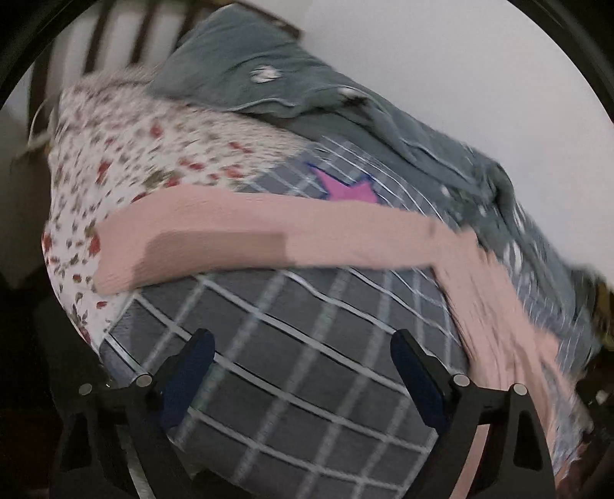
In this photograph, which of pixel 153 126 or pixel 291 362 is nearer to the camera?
pixel 291 362

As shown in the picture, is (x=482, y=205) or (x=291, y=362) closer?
(x=291, y=362)

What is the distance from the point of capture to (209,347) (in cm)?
9.6

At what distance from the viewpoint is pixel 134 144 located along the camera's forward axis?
197 mm

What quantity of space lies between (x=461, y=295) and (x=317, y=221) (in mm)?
205

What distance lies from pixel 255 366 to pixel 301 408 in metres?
0.04

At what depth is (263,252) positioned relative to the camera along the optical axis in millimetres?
171

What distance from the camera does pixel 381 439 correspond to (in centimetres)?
12.6

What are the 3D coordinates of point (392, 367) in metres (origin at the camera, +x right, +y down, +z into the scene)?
(0.064, 0.073, 0.150)

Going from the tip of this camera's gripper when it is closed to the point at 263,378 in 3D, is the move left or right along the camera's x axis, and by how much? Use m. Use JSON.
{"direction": "left", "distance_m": 0.024}

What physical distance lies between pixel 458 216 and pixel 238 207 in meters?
0.49

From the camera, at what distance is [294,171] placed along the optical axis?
0.28 meters

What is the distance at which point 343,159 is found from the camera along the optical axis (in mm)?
359

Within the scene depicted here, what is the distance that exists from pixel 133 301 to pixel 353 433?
17.2 cm

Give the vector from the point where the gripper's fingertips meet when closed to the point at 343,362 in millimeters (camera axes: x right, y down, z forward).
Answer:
(26, 28, 13)

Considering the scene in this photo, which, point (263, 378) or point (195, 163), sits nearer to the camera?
point (263, 378)

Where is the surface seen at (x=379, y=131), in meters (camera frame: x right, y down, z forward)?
(0.156, -0.279, 0.409)

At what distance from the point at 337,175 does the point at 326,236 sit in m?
0.17

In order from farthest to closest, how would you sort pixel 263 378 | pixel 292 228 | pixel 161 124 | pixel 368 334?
pixel 161 124
pixel 292 228
pixel 368 334
pixel 263 378

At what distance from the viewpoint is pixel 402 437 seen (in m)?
0.13

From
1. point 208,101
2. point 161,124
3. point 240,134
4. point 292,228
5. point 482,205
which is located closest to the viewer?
point 292,228

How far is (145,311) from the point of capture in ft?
0.42

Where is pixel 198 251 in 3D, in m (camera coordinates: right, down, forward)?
(-0.074, -0.010, 0.154)

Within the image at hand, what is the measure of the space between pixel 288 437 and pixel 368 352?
0.258 ft

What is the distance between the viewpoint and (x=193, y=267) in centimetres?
14.9

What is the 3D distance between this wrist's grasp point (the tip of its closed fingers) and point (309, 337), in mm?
20

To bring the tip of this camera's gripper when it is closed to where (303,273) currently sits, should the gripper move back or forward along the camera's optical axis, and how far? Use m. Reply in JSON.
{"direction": "forward", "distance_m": 0.045}
